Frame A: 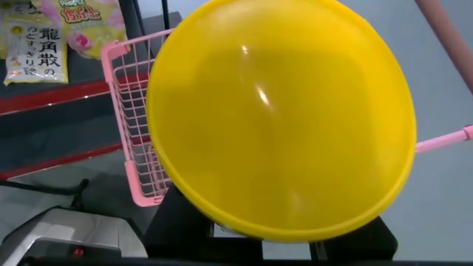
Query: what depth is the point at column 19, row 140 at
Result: 906 millimetres.
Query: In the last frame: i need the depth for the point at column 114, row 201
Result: 1027 millimetres.
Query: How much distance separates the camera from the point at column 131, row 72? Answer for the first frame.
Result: 652 millimetres.
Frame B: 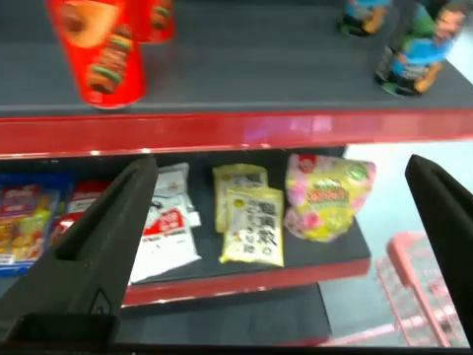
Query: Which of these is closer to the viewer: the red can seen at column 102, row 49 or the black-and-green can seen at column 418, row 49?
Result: The red can.
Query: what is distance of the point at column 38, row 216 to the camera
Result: 697 millimetres.
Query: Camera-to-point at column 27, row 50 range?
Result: 408 millimetres.
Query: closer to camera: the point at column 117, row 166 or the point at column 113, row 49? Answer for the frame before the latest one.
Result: The point at column 113, row 49.
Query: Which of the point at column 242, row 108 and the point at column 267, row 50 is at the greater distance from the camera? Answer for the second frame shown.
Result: The point at column 267, row 50.
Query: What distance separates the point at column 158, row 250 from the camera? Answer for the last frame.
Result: 667 millimetres.
